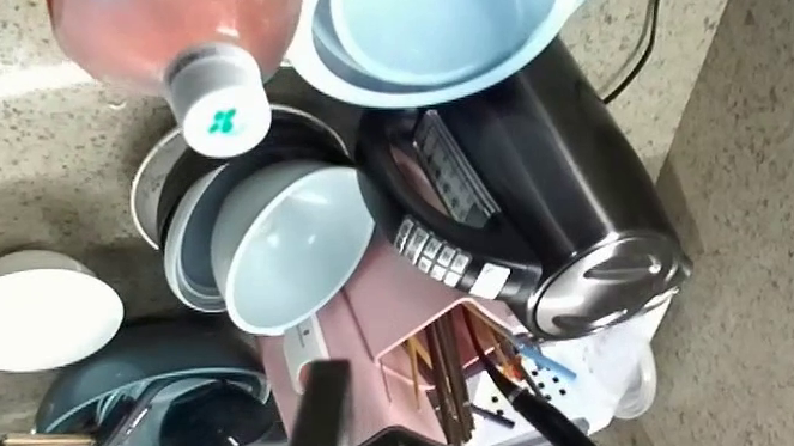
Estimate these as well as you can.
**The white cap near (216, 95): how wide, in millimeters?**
30 mm.

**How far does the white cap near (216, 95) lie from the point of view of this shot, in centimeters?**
28.3 cm.

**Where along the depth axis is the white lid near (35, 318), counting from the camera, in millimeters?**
695 mm.

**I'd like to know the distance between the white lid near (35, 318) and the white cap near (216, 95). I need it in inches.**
19.1 in.

